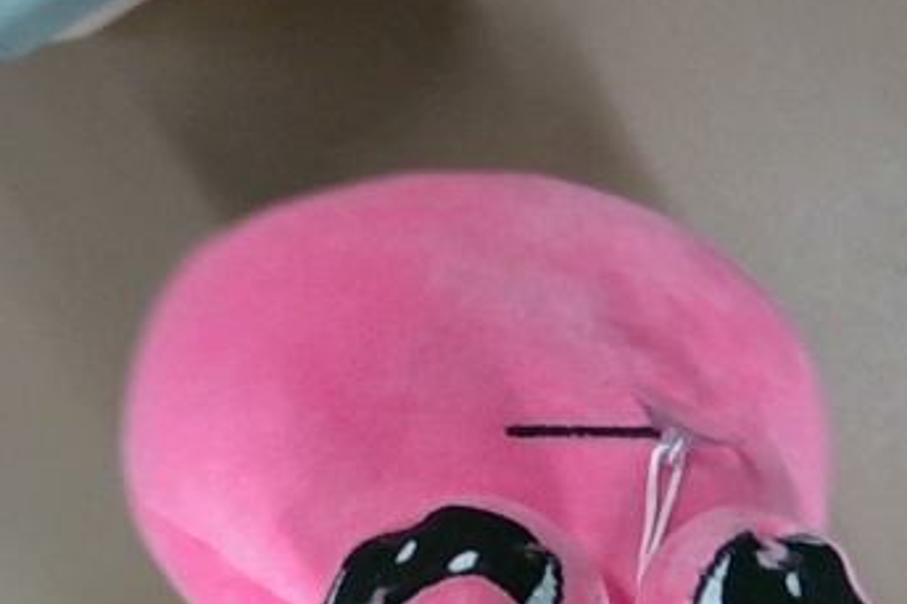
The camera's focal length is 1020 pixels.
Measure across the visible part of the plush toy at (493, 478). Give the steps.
True size ≈ 16.3 cm
Endpoints: (125, 430), (823, 521)
Size in the image = √((823 - 125)² + (521 - 430)²) = 704 px
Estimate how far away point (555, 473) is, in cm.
20.1
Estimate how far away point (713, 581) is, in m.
0.175
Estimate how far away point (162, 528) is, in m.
0.230
